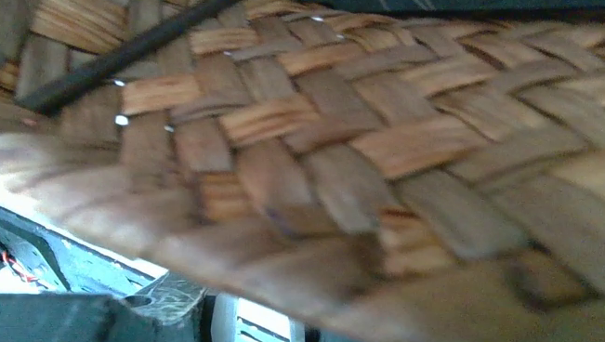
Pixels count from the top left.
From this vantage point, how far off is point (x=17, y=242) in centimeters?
Close to 32.3 centimetres.
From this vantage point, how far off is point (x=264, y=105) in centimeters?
Close to 5.1 centimetres.
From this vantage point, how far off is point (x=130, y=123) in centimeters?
Close to 4.8 centimetres.
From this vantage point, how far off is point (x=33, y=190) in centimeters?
Close to 3.9 centimetres.
